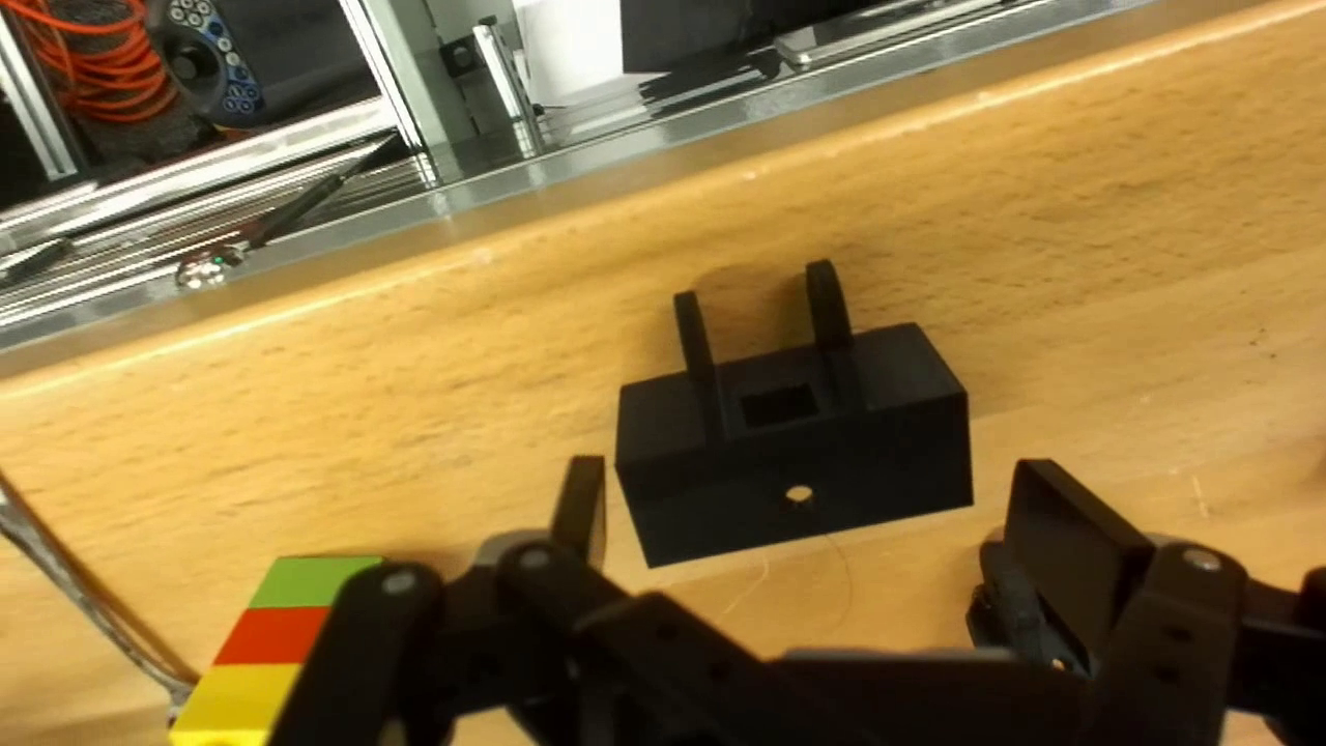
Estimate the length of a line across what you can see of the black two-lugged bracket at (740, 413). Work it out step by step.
True size ~ 7.2 cm
Edge pixels: (616, 438), (951, 371)
Size in pixels = sqrt((951 - 616)**2 + (438 - 371)**2) = 342 px
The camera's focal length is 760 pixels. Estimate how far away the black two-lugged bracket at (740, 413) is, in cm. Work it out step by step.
Depth = focal length * true size / size in pixels = 760 * 7.2 / 342 = 16.0 cm
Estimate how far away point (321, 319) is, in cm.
18.5
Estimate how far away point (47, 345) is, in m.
0.21
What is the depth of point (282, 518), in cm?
21.4
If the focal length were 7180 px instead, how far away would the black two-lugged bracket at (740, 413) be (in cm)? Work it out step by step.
Depth = focal length * true size / size in pixels = 7180 * 7.2 / 342 = 151.2 cm
